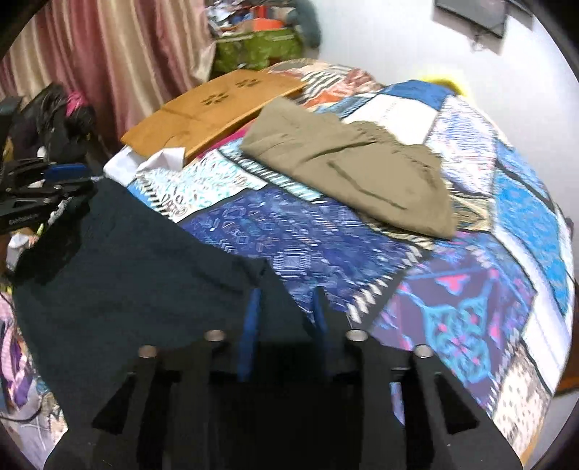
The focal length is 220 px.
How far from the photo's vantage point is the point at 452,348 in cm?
14.5

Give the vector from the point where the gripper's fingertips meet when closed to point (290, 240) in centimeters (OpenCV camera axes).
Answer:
(0.6, -3.7, 10.4)

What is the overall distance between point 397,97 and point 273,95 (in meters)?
0.338

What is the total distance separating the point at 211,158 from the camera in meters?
0.331

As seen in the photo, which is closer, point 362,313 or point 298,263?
point 362,313

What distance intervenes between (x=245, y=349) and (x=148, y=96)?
61.04 inches

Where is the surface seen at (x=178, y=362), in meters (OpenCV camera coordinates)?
(-0.036, 0.042, 0.062)

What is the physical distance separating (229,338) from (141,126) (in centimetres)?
71.2

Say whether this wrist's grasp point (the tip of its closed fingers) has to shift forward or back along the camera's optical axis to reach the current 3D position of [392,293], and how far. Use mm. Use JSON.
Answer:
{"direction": "forward", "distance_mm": 44}

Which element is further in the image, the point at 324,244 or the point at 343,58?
the point at 343,58

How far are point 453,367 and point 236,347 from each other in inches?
7.71

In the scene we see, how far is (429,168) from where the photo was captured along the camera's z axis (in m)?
0.281

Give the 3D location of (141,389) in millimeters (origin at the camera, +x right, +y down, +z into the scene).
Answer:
(-44, 47, 47)

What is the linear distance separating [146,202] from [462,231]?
391 millimetres

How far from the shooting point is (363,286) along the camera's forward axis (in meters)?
0.185

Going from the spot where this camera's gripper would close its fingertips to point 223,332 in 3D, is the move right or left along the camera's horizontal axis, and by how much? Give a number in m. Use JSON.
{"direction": "left", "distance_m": 0.024}

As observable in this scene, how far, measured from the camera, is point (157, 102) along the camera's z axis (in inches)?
41.82

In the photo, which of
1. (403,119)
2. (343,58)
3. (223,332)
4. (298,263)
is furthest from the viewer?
(343,58)

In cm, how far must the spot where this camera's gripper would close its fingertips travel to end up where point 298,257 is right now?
9.5

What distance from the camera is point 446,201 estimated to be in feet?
0.789

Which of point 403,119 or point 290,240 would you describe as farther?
point 403,119

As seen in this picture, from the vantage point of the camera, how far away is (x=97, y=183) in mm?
178

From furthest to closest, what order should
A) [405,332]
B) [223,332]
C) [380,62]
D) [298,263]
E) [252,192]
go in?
1. [380,62]
2. [252,192]
3. [298,263]
4. [405,332]
5. [223,332]

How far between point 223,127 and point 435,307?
20.29 inches

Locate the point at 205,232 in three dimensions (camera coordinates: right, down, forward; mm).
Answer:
(-80, -8, 223)

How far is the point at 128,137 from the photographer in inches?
19.44

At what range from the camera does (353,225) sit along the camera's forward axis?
0.260 metres
